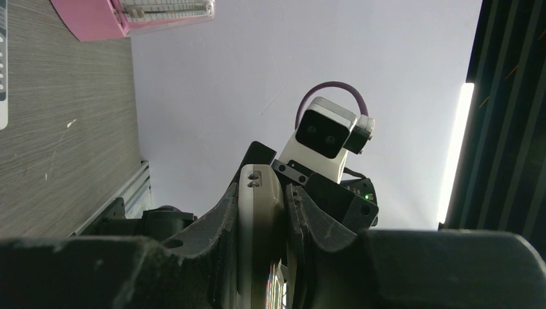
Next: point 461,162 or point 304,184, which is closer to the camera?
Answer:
Point 304,184
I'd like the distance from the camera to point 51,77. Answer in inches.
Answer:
13.6in
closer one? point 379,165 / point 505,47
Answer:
Point 379,165
